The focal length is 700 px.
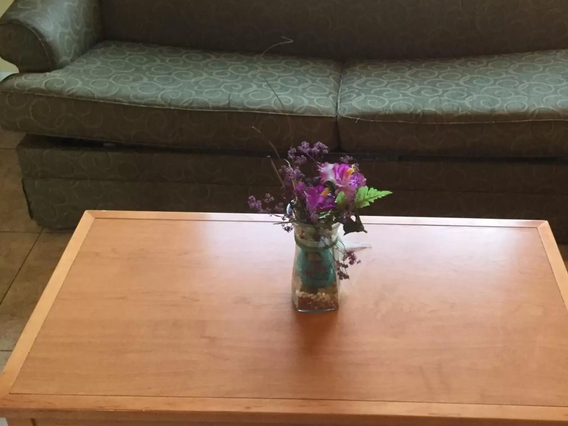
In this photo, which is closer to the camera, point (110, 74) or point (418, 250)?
point (418, 250)

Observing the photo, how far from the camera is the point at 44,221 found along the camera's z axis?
7.37 ft

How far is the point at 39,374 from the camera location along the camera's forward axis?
1.24 metres

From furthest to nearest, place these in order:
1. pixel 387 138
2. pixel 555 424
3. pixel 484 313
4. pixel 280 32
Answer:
pixel 280 32 > pixel 387 138 > pixel 484 313 > pixel 555 424

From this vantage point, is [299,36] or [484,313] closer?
[484,313]

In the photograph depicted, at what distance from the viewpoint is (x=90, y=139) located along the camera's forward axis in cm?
209

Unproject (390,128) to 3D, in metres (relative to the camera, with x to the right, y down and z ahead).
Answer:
(0.30, -0.24, 1.97)

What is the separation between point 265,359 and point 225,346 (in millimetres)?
82

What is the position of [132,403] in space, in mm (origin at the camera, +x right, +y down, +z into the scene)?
(-247, 311, 1171)

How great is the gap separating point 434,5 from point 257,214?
119 centimetres

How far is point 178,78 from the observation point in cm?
216

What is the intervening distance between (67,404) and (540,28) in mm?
1953

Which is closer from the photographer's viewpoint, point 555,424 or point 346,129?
point 555,424

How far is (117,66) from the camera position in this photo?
222cm

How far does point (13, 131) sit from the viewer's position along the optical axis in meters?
2.33

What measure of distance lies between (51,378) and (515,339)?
82 centimetres

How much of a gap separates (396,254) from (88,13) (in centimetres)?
146

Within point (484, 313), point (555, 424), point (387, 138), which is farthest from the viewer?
point (387, 138)

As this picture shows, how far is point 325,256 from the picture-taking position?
127 cm

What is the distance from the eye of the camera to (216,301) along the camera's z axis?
4.52 ft

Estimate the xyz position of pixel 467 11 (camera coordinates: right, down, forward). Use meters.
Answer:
(0.63, -0.70, 2.34)

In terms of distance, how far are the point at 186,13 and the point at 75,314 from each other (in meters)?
1.39

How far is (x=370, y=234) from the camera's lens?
60.9 inches
